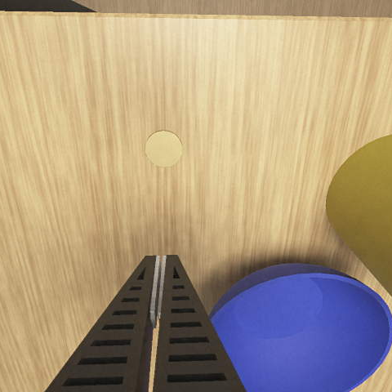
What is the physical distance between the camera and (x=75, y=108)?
0.558 feet

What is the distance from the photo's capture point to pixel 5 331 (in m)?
0.238

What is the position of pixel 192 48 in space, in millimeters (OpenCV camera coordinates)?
(-2, -76, 160)

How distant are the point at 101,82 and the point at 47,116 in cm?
3.7

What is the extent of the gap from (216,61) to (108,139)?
74mm

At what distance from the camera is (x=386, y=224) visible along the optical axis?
0.145 metres

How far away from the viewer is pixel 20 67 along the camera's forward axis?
16.0 cm

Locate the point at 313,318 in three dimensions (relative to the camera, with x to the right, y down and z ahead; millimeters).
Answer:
(91, 95, 241)

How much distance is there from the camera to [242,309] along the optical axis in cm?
23.4

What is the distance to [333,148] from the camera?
0.187m

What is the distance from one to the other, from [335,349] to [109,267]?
178mm

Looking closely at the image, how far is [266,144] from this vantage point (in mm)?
184

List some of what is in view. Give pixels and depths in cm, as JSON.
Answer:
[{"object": "bowl", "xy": [303, 329], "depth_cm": 24.6}, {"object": "coin", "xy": [163, 149], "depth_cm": 18.0}]

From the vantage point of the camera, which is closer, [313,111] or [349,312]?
[313,111]

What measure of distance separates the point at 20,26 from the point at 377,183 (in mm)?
196

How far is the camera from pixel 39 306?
0.751 ft

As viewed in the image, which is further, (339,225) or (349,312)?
(349,312)
